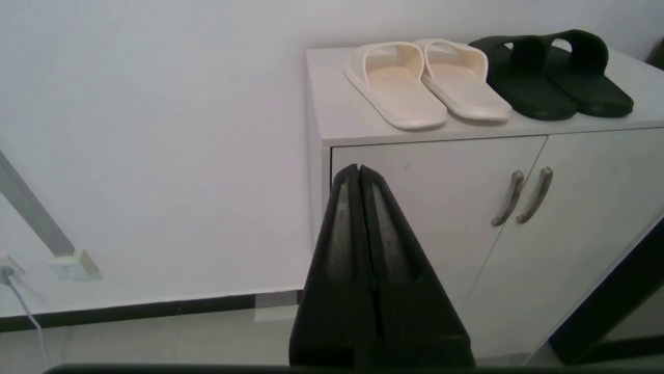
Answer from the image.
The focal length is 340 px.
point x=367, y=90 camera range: 302 millimeters
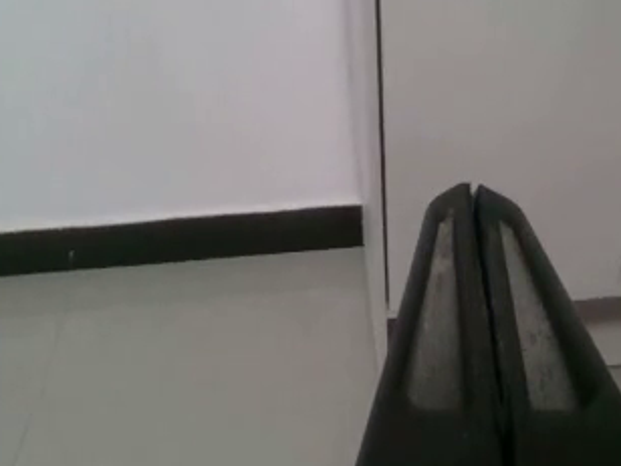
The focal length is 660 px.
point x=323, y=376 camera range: 620 millimeters
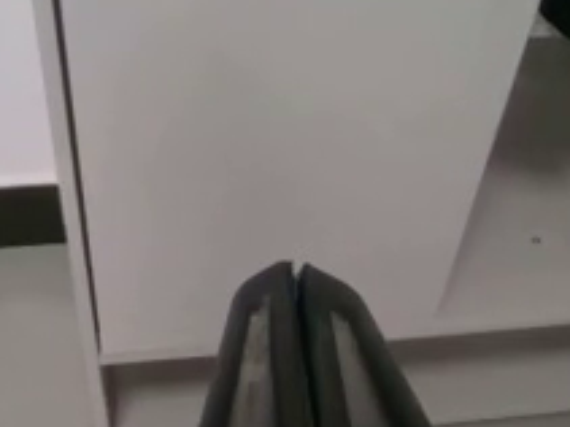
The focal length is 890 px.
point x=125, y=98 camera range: 363 millimeters
